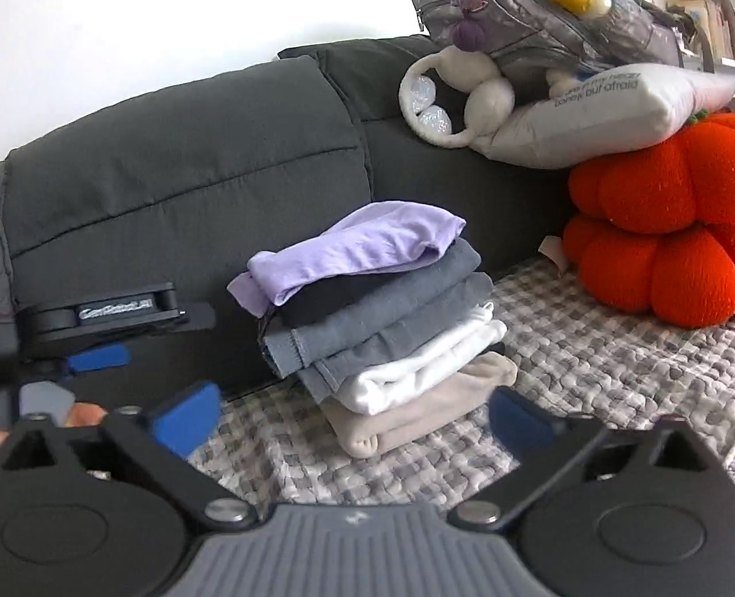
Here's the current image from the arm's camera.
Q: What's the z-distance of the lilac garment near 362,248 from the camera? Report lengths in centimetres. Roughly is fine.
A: Maybe 36 centimetres.
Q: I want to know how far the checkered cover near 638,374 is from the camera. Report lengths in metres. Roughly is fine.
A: Approximately 0.40 metres.
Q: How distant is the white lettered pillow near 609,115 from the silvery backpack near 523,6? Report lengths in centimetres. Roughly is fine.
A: The distance is about 20 centimetres.
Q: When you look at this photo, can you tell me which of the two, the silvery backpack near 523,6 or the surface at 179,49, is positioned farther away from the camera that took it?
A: It's the surface at 179,49.
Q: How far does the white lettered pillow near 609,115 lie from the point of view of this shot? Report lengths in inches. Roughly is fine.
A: 16 inches, roughly.
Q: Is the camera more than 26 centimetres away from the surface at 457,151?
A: yes
